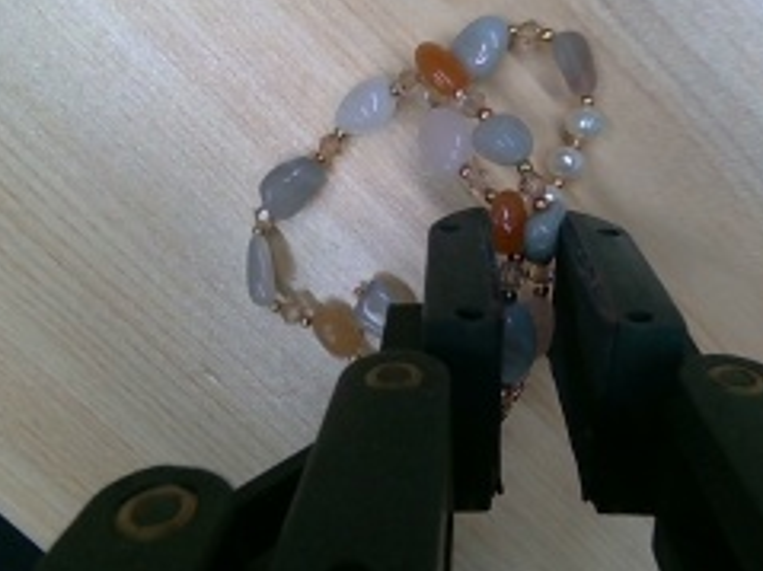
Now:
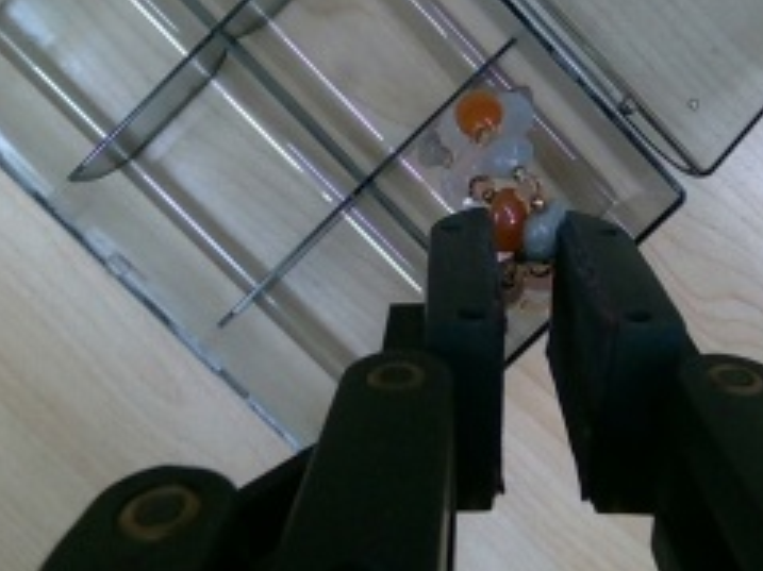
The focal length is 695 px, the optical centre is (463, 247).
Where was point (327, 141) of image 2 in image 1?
out of view
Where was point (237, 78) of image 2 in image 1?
out of view
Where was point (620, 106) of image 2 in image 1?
out of view
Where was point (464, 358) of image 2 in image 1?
on the gripper
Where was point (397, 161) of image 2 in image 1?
out of view
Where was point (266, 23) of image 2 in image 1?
out of view
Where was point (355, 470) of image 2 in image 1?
on the gripper
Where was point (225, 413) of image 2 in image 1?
out of view
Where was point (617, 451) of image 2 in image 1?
on the gripper
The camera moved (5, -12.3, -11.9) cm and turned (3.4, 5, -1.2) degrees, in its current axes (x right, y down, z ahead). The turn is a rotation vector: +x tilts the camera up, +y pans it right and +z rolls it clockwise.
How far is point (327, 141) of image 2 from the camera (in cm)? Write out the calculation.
Same point in image 1: out of view, so can't triangulate
Estimated depth ≈ 22.0 cm
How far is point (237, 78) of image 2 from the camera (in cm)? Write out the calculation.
Same point in image 1: out of view, so can't triangulate
Estimated depth ≈ 21.6 cm
